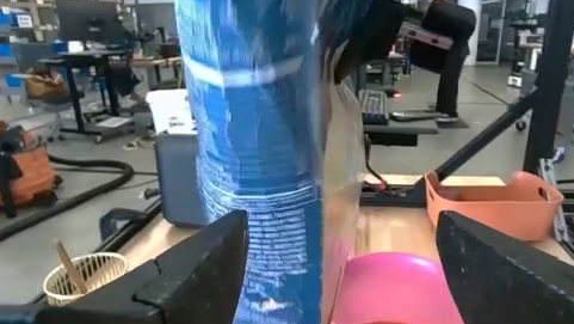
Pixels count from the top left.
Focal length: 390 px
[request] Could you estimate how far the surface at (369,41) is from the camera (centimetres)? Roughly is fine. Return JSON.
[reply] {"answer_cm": 31}
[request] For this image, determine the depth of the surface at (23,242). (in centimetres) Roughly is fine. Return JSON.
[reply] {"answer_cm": 243}
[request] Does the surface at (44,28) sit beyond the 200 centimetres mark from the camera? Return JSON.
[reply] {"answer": true}
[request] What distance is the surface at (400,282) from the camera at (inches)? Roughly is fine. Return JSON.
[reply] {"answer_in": 21}
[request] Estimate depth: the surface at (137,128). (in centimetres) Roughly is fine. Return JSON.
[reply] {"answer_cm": 462}
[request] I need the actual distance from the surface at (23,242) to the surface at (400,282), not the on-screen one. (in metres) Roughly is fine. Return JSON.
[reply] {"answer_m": 2.60}
